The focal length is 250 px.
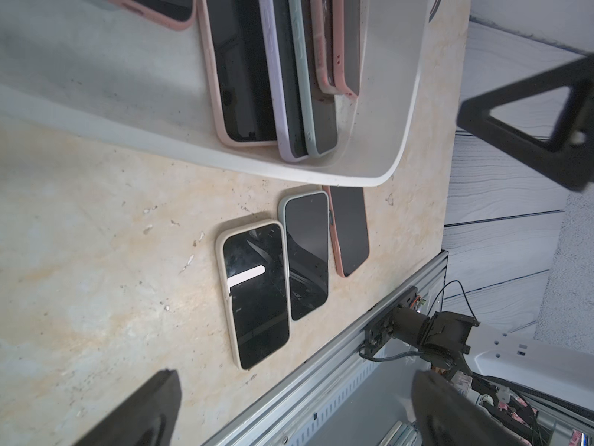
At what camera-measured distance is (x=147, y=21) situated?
0.164 metres

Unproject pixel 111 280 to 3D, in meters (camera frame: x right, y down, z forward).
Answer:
(-0.136, 0.040, 0.175)

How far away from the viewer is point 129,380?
19.1 cm

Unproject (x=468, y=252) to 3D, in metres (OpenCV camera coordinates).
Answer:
(0.444, 0.073, 0.663)

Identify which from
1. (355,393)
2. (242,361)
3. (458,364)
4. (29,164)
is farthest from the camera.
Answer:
(355,393)

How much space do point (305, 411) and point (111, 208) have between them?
0.357 meters

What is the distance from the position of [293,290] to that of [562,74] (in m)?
0.260

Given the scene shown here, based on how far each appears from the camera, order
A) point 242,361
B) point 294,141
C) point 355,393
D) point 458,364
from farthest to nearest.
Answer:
point 355,393 > point 458,364 > point 242,361 > point 294,141

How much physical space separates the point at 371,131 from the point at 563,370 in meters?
0.367

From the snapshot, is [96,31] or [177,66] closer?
[96,31]

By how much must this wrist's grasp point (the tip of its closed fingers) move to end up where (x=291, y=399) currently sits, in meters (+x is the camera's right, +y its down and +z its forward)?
(-0.005, 0.173, 0.241)

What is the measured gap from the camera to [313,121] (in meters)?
0.236

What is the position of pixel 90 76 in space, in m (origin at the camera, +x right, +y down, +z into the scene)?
(-0.125, -0.083, 0.149)

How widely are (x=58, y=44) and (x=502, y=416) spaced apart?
61.91 inches

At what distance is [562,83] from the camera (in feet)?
0.436

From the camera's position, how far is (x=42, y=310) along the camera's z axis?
15.1 cm

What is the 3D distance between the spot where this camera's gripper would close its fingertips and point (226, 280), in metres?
0.153

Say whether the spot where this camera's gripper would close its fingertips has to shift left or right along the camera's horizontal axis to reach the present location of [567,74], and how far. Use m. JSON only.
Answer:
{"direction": "right", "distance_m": 0.136}

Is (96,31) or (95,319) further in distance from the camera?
(95,319)

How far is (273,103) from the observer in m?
0.213

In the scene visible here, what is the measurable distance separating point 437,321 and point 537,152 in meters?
0.383

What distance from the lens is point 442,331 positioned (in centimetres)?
43.1

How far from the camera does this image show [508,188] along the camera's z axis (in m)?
0.588

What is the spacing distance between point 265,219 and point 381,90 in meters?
0.186

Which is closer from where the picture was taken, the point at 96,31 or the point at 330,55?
the point at 96,31

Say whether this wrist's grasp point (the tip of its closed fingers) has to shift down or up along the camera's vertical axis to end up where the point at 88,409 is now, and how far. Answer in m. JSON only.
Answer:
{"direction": "down", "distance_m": 0.077}

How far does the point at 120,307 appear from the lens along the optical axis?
0.181 metres
